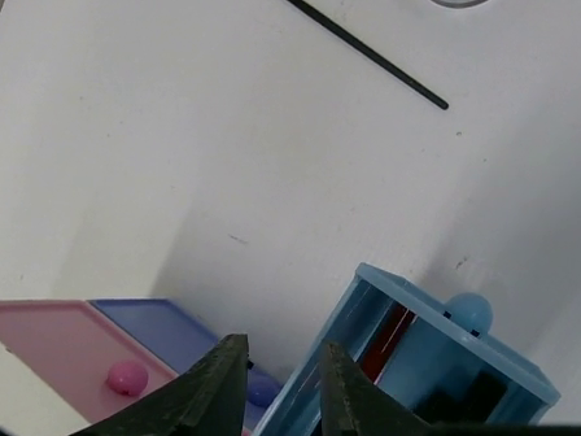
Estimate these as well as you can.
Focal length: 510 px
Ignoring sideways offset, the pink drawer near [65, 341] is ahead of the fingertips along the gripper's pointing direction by 6.1 cm.
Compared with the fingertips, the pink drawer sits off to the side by 11.3 cm to the left.
